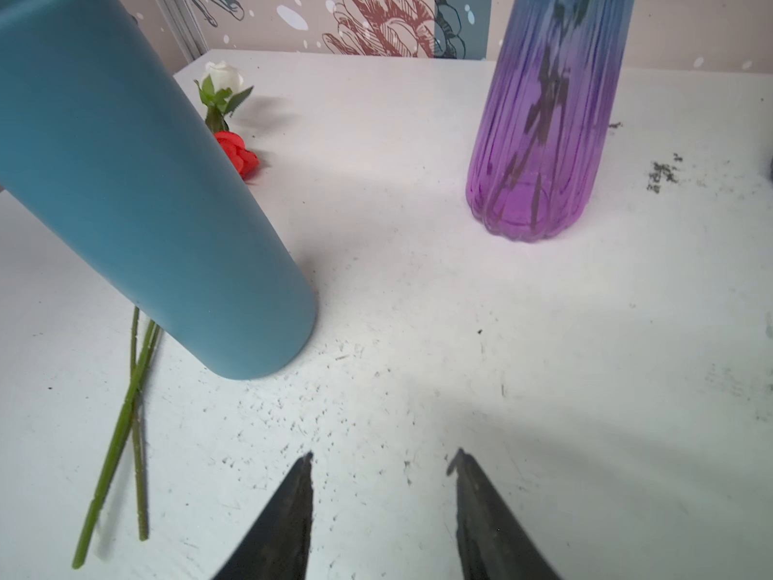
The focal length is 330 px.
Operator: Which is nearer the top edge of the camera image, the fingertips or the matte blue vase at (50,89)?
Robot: the matte blue vase at (50,89)
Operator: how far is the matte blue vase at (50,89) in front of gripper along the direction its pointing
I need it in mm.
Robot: 61 mm
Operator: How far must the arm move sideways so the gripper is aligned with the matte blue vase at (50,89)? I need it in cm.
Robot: 10.8 cm to the left
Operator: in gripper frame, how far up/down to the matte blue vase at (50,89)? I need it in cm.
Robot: 9.3 cm up
